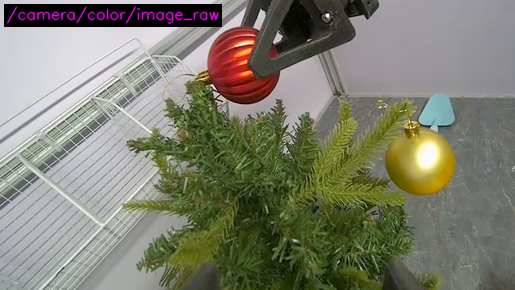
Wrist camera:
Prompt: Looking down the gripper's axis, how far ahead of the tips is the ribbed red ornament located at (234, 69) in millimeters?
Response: 124

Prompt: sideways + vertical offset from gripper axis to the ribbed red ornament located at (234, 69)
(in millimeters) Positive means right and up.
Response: (-43, +33)

